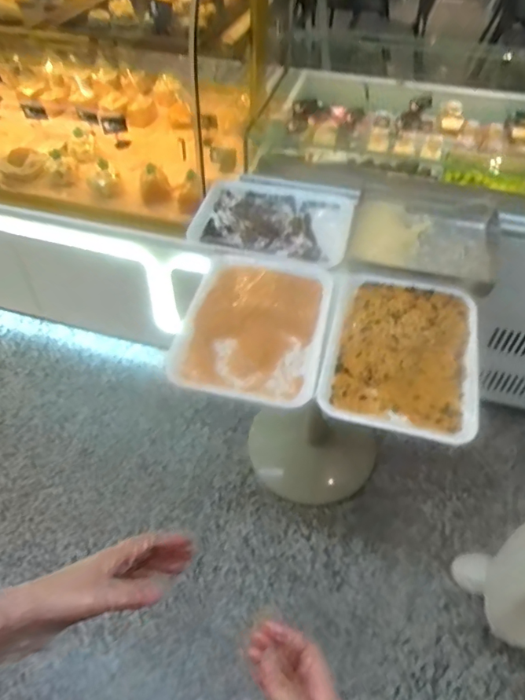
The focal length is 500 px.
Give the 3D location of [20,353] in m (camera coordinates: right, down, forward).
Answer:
(-1.057, 0.016, 2.177)

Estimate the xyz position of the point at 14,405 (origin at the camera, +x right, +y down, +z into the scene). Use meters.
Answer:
(-0.977, 0.219, 1.974)

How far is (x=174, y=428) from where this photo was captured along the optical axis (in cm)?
181.4

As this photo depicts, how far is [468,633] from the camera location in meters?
1.379

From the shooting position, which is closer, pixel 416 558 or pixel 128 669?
pixel 128 669

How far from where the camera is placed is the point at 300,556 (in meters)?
1.519

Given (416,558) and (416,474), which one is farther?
(416,474)

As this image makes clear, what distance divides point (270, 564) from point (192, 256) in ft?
3.304

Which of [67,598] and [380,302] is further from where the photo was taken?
[380,302]

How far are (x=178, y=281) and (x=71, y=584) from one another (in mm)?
1399

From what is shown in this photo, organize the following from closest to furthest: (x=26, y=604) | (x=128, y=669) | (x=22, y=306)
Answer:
(x=26, y=604), (x=128, y=669), (x=22, y=306)

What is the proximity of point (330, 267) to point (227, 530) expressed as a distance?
0.890 meters

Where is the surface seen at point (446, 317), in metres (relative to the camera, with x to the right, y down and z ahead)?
(0.394, -0.071, 1.077)

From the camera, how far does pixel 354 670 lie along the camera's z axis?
4.410 ft

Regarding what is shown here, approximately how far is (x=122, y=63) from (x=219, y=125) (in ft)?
2.525

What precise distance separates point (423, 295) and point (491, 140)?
1085 mm

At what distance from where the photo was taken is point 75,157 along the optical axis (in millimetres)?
1839

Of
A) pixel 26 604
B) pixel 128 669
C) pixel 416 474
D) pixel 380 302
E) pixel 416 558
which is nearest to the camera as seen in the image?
pixel 26 604

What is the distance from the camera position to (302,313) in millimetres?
1092

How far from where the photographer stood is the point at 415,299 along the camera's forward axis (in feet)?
3.611

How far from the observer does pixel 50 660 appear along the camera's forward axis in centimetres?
136.6

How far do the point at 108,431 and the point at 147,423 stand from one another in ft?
0.493

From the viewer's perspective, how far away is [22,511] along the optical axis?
1673mm
